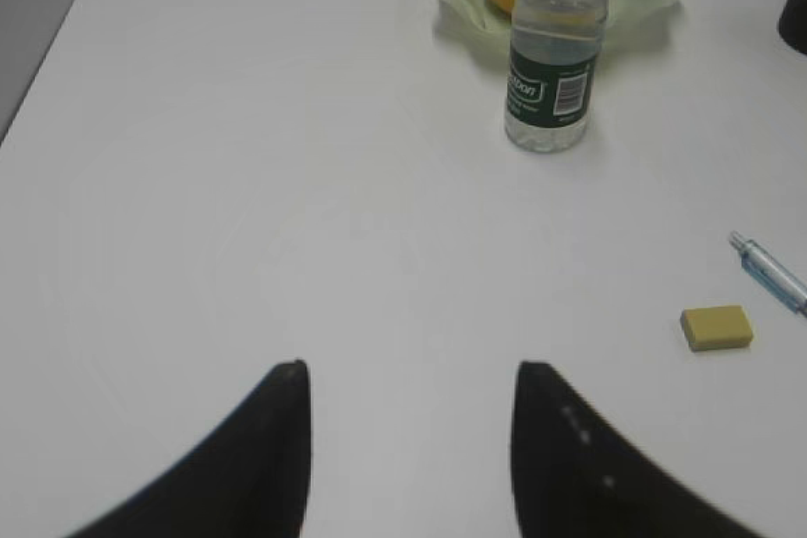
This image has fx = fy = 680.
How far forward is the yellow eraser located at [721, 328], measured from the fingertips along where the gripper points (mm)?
237 millimeters
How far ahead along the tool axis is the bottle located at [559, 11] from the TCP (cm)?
33.6 centimeters
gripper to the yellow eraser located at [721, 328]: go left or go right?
Right
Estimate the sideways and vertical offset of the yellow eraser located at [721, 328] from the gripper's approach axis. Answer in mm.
Right 176 millimeters, down 112 millimeters
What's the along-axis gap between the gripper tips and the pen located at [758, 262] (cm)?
27.7 centimeters
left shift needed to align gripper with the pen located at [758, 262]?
No
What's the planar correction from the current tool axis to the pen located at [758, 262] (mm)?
Right 211 millimeters, down 90 millimeters
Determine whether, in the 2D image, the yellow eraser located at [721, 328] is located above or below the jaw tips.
Above
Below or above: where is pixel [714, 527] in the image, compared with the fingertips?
Below
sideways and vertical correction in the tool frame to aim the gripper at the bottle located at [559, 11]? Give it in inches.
Right 3.7 inches, up 1.9 inches
